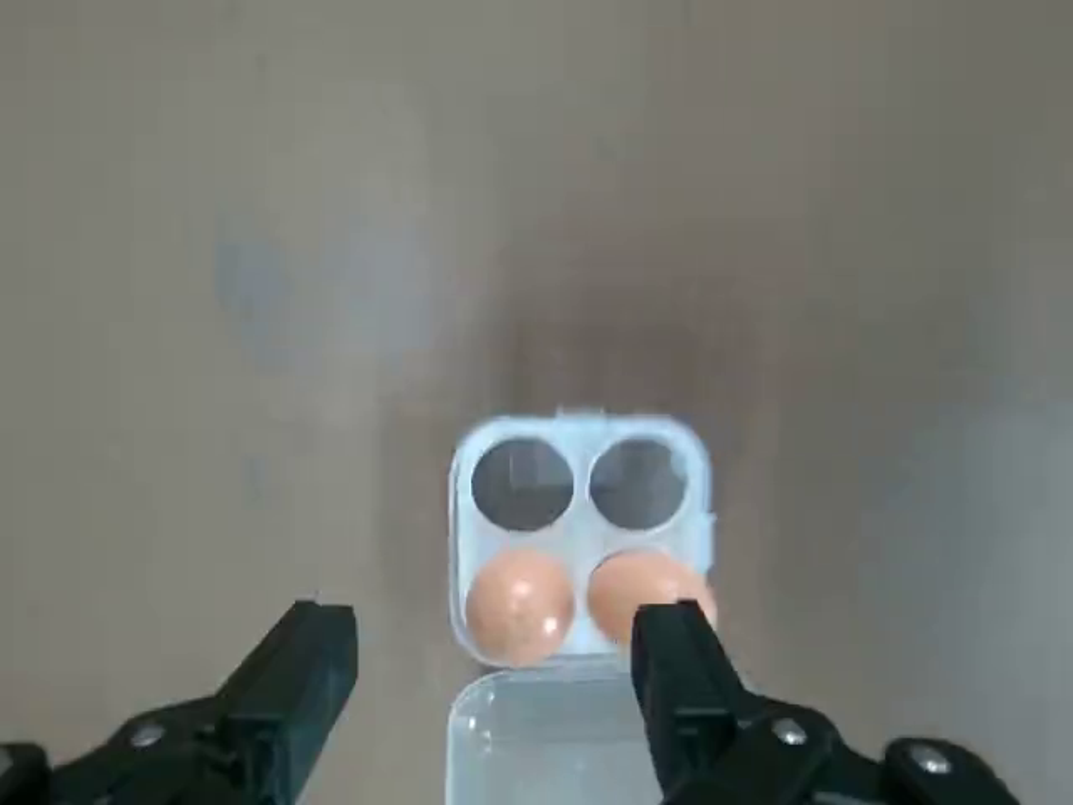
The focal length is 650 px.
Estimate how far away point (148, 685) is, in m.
0.278
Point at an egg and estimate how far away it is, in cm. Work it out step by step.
Location: (520, 602)
Edges: (520, 549), (520, 664)
Span in the image = 664 - 549 = 115 px
Actual span ≈ 4.2 cm
Distance = focal length × actual span / span in the image = 650 × 4.2 / 115 = 23.7 cm
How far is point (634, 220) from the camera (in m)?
0.273
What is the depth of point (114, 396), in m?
0.264
